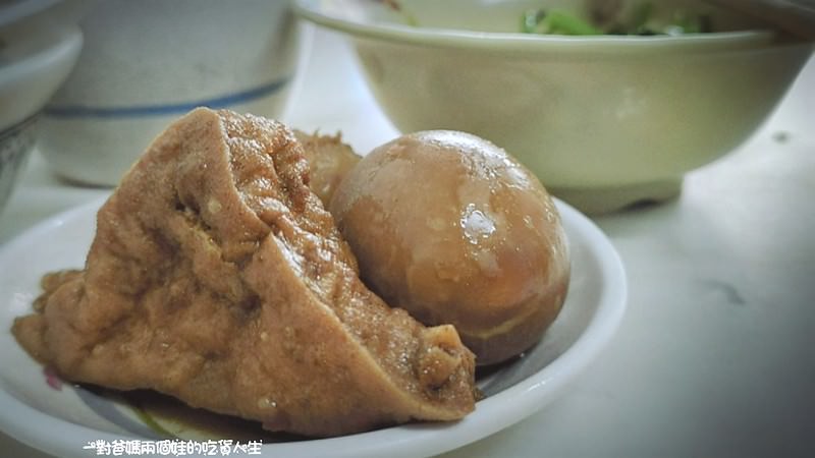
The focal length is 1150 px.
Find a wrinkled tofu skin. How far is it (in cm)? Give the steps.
Location: (241, 296)
Opposite edges: (99, 231), (474, 398)
Size in pixels = √((474 - 99)² + (398 - 231)²) = 411 px
Actual size ≈ 7.7 cm
Depth = focal length × actual size / size in pixels = 1150 × 7.7 / 411 = 21.5 cm
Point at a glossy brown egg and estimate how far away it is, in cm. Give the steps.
Location: (458, 238)
Opposite edges: (363, 159), (552, 320)
Size in pixels = √((552 - 363)² + (320 - 159)²) = 248 px
Actual size ≈ 4.9 cm
Depth = focal length × actual size / size in pixels = 1150 × 4.9 / 248 = 22.7 cm
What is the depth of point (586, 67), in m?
0.272
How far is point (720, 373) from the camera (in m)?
0.239
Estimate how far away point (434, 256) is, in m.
0.220
